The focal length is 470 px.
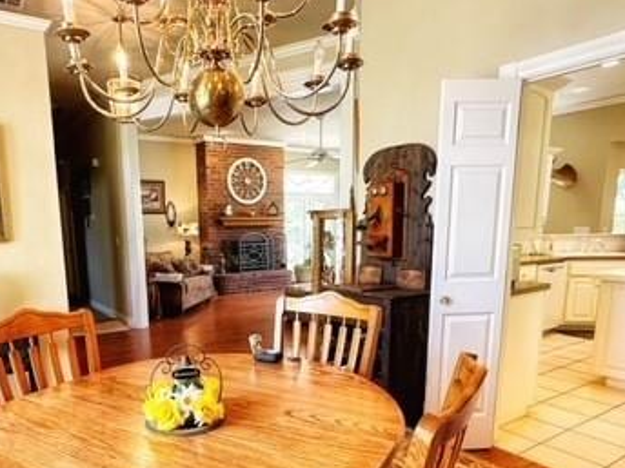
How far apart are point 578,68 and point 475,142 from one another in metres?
0.53

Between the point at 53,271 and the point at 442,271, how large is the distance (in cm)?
229

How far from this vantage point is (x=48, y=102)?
2747 millimetres

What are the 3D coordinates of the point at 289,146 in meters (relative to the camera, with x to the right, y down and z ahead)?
(-0.53, -1.63, 9.62)

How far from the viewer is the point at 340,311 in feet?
6.52

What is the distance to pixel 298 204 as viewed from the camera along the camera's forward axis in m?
10.7

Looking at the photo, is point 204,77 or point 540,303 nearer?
point 204,77

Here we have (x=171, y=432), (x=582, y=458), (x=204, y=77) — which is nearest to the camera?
(x=171, y=432)

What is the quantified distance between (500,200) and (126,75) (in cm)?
199

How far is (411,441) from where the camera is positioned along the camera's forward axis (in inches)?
32.1

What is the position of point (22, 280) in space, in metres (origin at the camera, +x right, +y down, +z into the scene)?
(-1.72, 0.27, 2.56)

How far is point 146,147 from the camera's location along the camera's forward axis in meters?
7.90

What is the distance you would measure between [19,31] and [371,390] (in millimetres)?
2696

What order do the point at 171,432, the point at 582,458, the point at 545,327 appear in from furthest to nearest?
the point at 545,327 > the point at 582,458 > the point at 171,432

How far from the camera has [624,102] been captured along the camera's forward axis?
250 inches

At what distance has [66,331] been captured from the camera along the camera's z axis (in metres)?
1.81

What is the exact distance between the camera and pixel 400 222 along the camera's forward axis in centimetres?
333

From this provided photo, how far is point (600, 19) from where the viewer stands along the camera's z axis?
101 inches

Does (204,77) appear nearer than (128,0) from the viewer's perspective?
No

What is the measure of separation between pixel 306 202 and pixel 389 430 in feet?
31.8

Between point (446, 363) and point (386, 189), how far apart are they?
1228 millimetres

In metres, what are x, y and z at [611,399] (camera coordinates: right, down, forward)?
(2.18, 1.27, 3.68)
